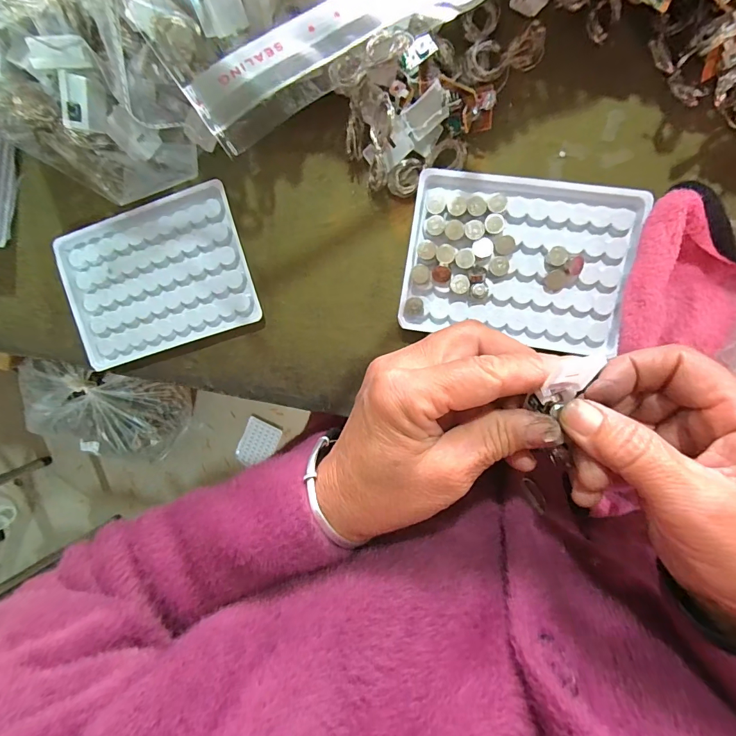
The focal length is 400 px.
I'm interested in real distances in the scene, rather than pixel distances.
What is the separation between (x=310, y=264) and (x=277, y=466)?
12.9 centimetres

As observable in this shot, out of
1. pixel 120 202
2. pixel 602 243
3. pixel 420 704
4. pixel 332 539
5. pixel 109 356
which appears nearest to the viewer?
pixel 420 704

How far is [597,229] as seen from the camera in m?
0.23

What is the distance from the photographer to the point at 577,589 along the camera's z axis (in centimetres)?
23.8

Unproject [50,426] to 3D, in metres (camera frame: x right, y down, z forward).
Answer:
(-0.704, 0.129, 0.894)

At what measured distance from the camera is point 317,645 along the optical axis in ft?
0.54

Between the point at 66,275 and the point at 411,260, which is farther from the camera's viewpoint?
the point at 66,275

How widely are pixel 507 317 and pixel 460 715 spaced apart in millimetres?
191

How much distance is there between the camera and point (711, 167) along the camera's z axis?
0.23 m

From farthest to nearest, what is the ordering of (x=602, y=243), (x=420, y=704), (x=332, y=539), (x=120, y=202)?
(x=120, y=202) → (x=602, y=243) → (x=332, y=539) → (x=420, y=704)

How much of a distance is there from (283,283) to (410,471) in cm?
15.4

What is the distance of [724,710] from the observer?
0.601ft

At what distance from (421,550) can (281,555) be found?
0.07 meters

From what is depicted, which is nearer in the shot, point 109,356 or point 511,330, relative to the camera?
point 511,330

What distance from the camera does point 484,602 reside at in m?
0.21

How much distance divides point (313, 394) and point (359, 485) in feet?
0.33

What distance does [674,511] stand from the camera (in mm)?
160

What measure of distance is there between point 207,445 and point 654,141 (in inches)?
43.17

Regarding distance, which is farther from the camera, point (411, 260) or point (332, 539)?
point (411, 260)

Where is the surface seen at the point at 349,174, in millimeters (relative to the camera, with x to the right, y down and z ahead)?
(-12, -122, 255)

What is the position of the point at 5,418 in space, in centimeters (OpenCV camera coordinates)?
(-106.1, 14.7, 117.9)

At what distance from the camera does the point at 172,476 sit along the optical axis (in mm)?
1125

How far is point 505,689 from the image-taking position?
168 mm
